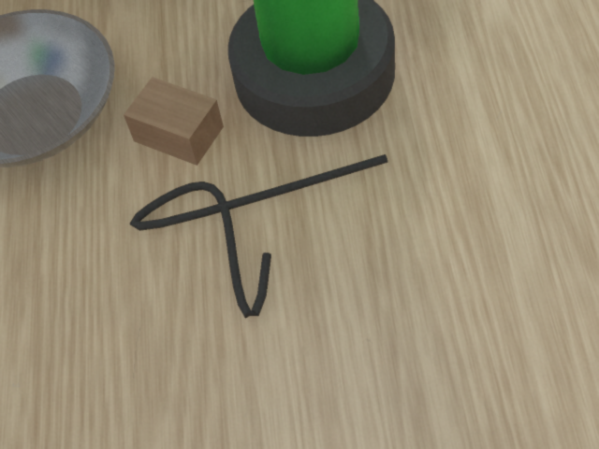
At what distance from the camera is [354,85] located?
0.532 metres

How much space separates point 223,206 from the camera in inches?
20.93

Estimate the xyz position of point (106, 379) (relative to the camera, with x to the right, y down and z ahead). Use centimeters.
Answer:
(-9.9, 7.9, 48.6)

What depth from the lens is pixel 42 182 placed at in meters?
0.559

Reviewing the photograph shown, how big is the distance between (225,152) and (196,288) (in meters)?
0.092

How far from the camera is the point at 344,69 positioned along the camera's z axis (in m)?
0.538

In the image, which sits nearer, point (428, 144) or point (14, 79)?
point (428, 144)

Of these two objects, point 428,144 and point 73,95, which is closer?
point 428,144

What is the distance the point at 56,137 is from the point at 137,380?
0.170 m

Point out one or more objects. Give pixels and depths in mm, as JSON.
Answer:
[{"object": "block", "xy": [174, 121], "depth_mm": 542}]

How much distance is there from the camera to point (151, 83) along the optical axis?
0.559 meters

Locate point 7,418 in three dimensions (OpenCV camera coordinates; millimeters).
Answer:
(-147, 98, 479)

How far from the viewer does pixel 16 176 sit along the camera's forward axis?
563mm

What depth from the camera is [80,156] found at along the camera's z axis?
56.7 cm

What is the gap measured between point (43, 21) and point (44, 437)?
0.263m

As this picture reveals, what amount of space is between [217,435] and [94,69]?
0.807 feet

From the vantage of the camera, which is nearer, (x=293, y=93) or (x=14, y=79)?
(x=293, y=93)

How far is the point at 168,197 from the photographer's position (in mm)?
539
